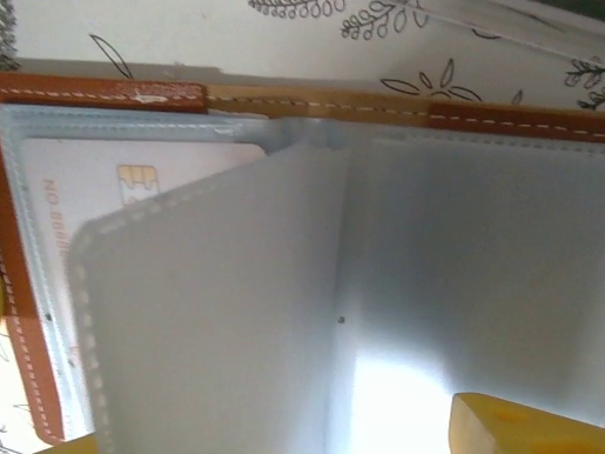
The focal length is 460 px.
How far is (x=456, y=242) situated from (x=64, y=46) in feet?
0.300

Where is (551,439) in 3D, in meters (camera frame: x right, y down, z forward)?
(0.039, 0.033, 0.067)

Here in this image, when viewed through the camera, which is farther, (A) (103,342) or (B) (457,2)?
(B) (457,2)

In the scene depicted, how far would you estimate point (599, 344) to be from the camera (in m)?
0.099

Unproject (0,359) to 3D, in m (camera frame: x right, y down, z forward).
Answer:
(-0.086, 0.038, 0.134)

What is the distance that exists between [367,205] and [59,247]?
0.072 metres

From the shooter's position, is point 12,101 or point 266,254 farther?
point 12,101

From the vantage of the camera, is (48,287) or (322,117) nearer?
(322,117)

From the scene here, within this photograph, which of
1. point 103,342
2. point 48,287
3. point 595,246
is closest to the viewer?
point 103,342

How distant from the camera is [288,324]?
3.29 inches

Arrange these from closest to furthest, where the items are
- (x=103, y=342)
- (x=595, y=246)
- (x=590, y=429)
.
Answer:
1. (x=103, y=342)
2. (x=590, y=429)
3. (x=595, y=246)

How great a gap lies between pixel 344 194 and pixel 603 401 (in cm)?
8.1

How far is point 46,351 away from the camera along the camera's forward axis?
0.415ft

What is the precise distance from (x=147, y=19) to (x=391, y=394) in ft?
0.328

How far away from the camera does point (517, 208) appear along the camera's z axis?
0.091 meters

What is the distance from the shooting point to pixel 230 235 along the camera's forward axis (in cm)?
6.1

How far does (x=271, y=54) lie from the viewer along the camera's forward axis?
0.302ft

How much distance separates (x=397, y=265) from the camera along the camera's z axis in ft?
0.326

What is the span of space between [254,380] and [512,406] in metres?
0.046

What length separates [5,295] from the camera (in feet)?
0.397

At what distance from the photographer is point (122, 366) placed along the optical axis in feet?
0.152

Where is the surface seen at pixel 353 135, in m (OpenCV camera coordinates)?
(0.010, -0.018, 0.092)

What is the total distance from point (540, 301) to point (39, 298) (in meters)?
0.120
